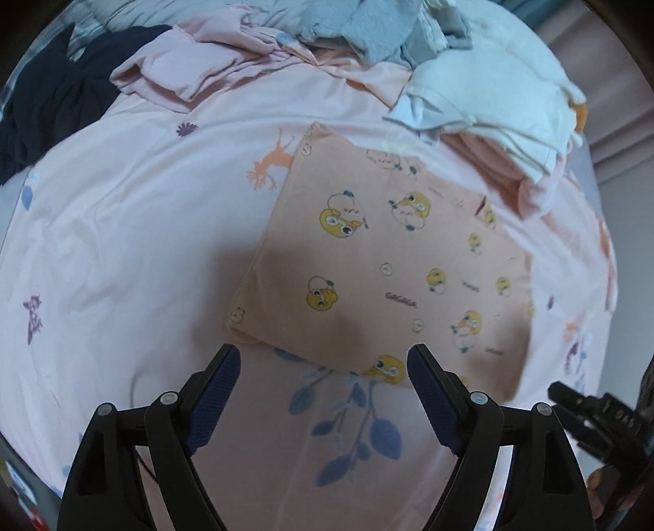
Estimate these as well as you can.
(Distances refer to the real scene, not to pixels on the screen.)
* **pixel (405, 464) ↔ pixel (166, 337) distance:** 31.4 centimeters
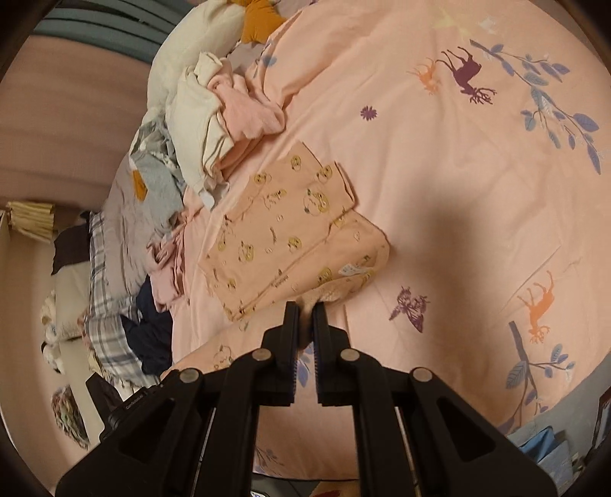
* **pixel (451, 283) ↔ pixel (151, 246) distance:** 78.8 centimeters
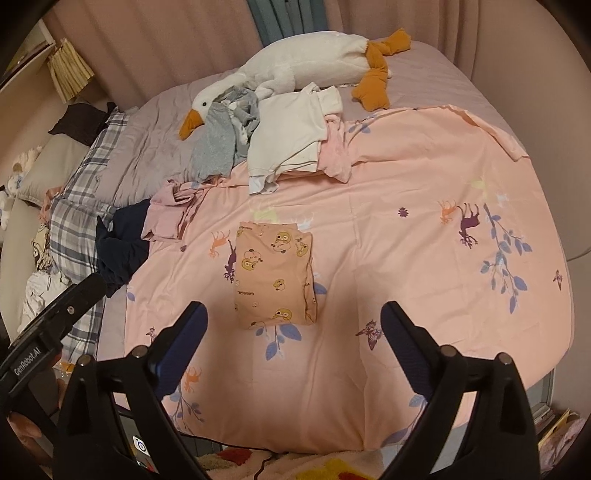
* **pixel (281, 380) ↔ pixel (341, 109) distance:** 65.5 centimeters
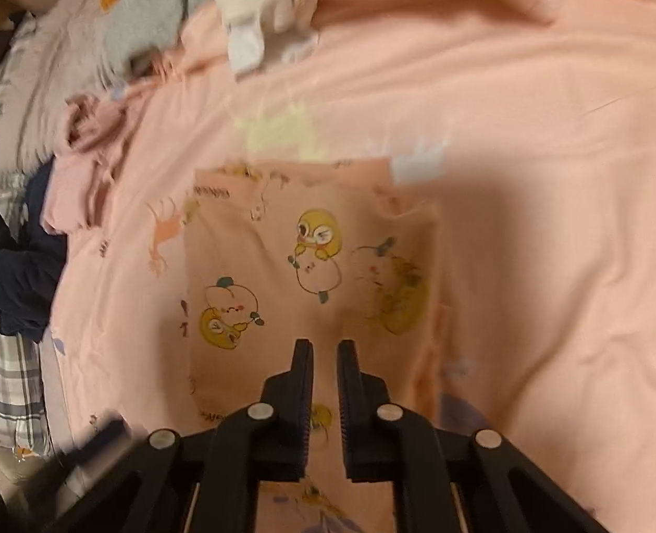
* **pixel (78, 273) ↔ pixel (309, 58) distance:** 48.1 centimeters
